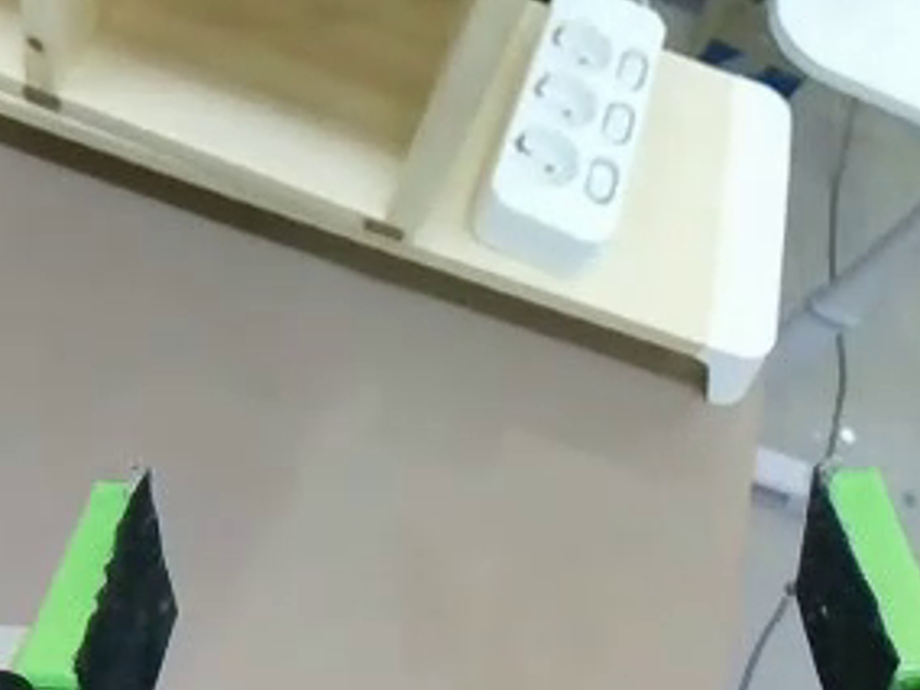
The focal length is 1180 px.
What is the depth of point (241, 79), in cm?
60.9
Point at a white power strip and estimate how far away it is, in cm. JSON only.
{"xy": [552, 205], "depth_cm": 59.4}
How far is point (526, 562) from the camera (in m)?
0.58
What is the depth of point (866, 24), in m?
0.93
